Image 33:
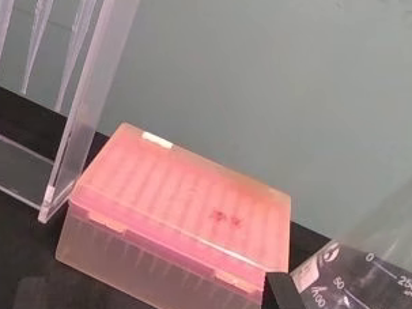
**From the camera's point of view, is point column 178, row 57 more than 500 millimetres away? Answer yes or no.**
Yes.

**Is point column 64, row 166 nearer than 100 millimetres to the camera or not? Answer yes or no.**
No.

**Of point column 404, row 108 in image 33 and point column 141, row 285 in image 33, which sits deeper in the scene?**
Point column 404, row 108 in image 33.

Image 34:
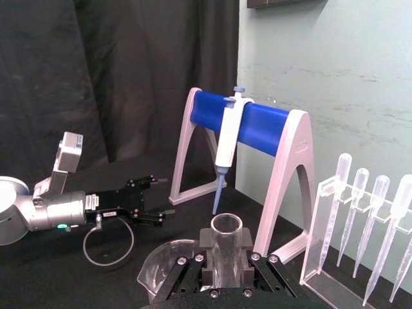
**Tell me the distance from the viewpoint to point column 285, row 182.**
370 millimetres.

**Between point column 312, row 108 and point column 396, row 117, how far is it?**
220 millimetres.

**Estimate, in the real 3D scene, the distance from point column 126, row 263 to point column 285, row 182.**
317 millimetres.

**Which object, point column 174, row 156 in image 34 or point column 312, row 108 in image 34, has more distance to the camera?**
Point column 174, row 156 in image 34.

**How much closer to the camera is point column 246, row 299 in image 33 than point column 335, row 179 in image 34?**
54 millimetres.

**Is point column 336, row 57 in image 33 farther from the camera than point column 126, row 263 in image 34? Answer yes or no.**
Yes.

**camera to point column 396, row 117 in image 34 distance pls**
598 millimetres.

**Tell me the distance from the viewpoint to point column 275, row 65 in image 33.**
698 millimetres.

